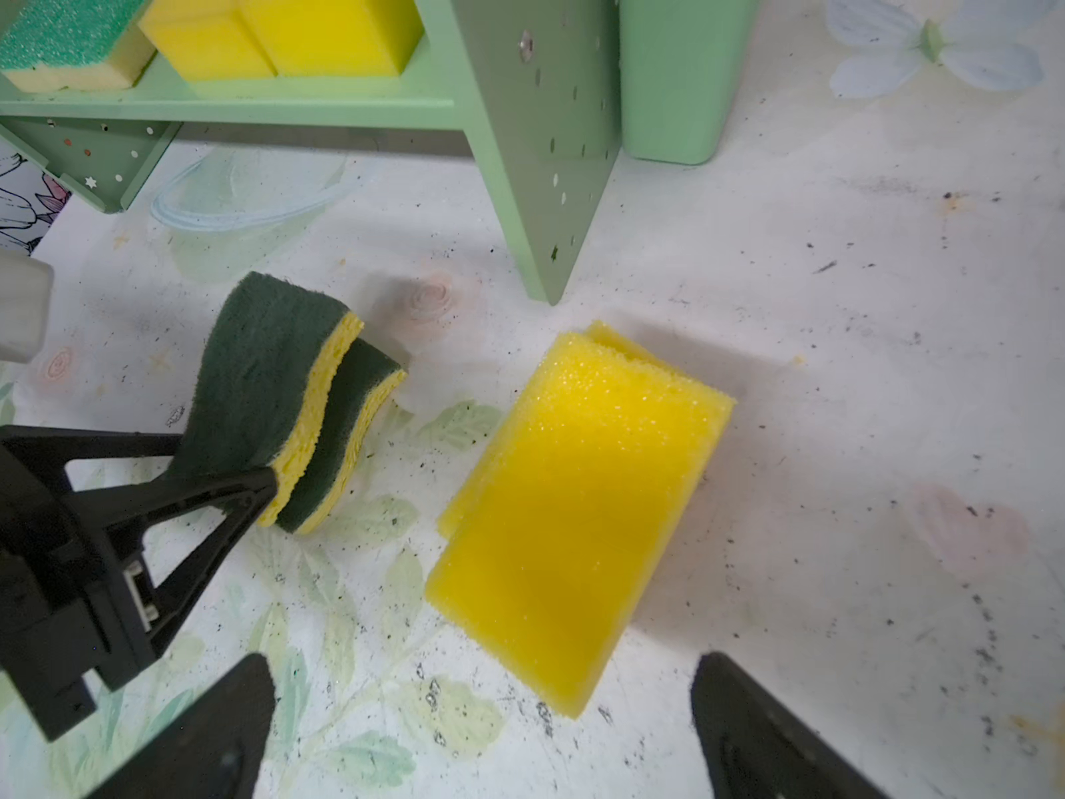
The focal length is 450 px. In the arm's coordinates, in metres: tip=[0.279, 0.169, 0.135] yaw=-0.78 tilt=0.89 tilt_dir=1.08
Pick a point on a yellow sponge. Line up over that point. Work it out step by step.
Yellow sponge: at (333, 37)
Going straight down, the gripper lands at: (542, 653)
Offset right in the image ≈ -0.053 m
Offset up in the image ≈ 0.205 m
Image right, in the arm's axes = (cos(yaw), sin(yaw)) = (cos(-0.78), sin(-0.78)) = (0.711, -0.703)
Image up, in the arm's axes = (-sin(yaw), cos(yaw)) = (0.703, 0.711)
Move = offset right · image right + offset up · image up = -0.053 · (0.711, -0.703) + 0.205 · (0.703, 0.711) = (0.106, 0.183) m
Target = tip + move = (0.279, 0.169) + (0.106, 0.183) = (0.385, 0.352) m
Length of the move = √(0.106² + 0.183²) = 0.211 m
Lined up to begin with (within 0.02 m)? 0.211 ≥ 0.02, so no
